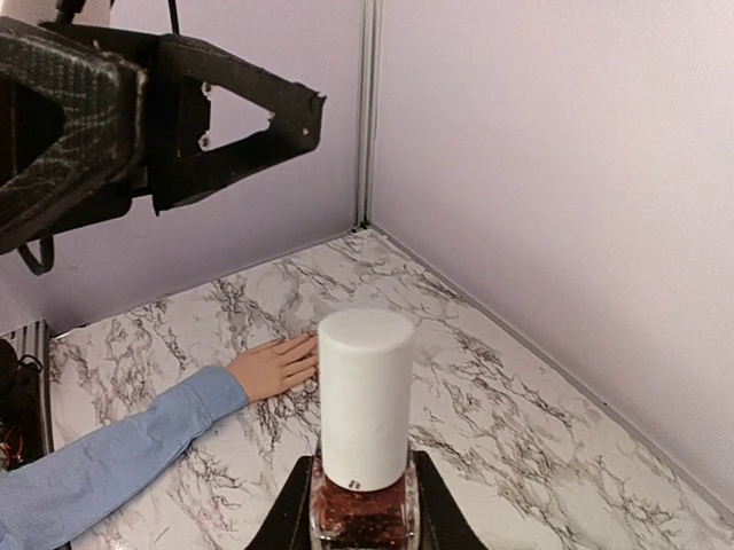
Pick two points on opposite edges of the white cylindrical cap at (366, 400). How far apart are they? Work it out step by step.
True span ≈ 1.6 cm
Opposite edges: (321, 400), (410, 400)
Span in the image = 410 − 321 = 89 px
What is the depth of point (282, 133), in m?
0.104
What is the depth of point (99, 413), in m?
0.455
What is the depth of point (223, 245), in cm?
76.4
